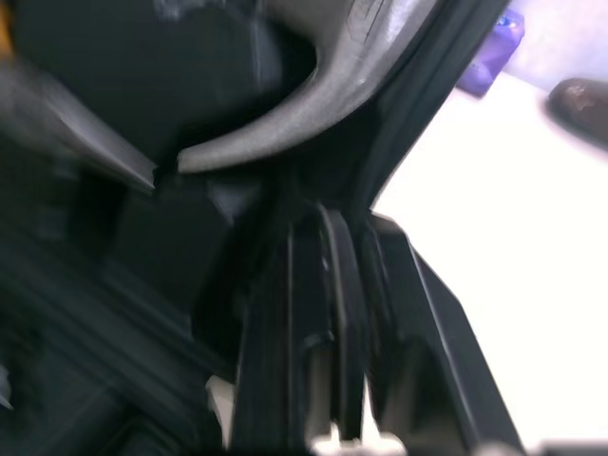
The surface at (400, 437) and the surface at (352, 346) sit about 20 mm from each other.
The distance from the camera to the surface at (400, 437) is 65 mm.
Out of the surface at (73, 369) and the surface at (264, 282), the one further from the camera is the surface at (73, 369).
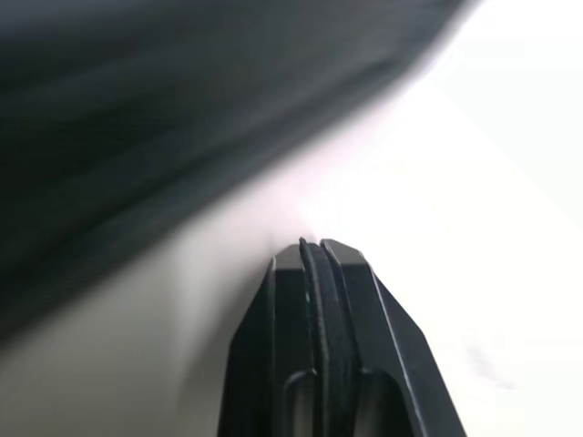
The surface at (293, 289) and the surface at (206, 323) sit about 33 mm from each other.
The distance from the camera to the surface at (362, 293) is 68 mm.
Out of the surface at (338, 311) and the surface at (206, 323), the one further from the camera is the surface at (206, 323).
